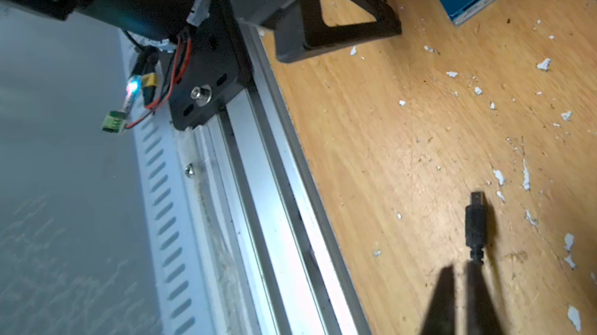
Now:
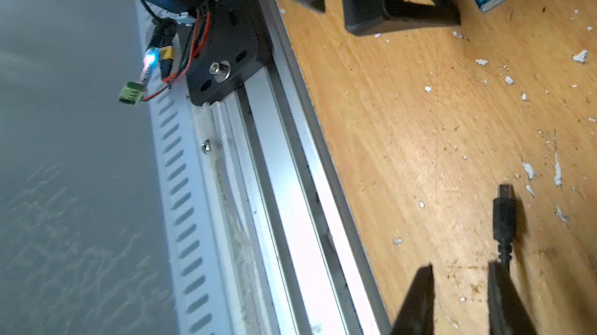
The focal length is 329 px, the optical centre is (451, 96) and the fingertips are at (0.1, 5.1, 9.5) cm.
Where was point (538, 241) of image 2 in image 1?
[509, 245]
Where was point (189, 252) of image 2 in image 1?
[176, 276]
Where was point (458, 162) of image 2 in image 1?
[432, 172]
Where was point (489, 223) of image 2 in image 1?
[463, 230]
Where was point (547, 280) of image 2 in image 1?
[519, 283]
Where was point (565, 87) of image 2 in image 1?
[531, 94]
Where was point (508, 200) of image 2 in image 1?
[479, 207]
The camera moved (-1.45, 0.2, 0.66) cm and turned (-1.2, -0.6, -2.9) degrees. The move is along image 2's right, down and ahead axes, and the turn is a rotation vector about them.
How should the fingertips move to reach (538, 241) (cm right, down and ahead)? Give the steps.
Same point in image 1: (509, 245)
Lens distortion: small
Without the rotation = (509, 245) rotated by (1.2, 0.6, 2.9) degrees = (505, 240)
Shift in x = 505 - 538 = -33 px
Pixels from centre = 505 - 451 = 54 px
Depth = (focal length × move right - pixels from centre × move ahead) / shift = (329 × (-1.45) - 54 × 0.66) / (-33) = (-477.05 - 35.64) / (-33) = -512.69 / (-33) = 15.5 cm
Right of the camera ≈ 4.1 cm
Down from the camera ≈ 6.4 cm
Offset = (right, down, depth) - fingertips = (4.1, 6.4, 15.5) - (0.1, 5.1, 9.5) = (4.0, 1.3, 6.0) cm
Between the fingers? no
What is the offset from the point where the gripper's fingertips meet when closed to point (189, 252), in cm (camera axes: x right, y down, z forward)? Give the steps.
Same point in image 1: (176, 276)
Lens distortion: small
Without the rotation = (176, 276) rotated by (1.2, 0.6, 2.9) degrees = (176, 252)
Shift in x = 176 - 189 = -13 px
Pixels from centre = 176 - 451 = -275 px
Depth = (focal length × move right - pixels from centre × move ahead) / shift = (329 × (-1.45) - (-275) × 0.66) / (-13) = (-477.05 - (-181.5)) / (-13) = -295.55 / (-13) = 22.7 cm
Right of the camera ≈ -18.2 cm
Down from the camera ≈ 10.1 cm
Offset = (right, down, depth) - fingertips = (-18.2, 10.1, 22.7) - (0.1, 5.1, 9.5) = (-18.3, 5.0, 13.2) cm
Between the fingers? no
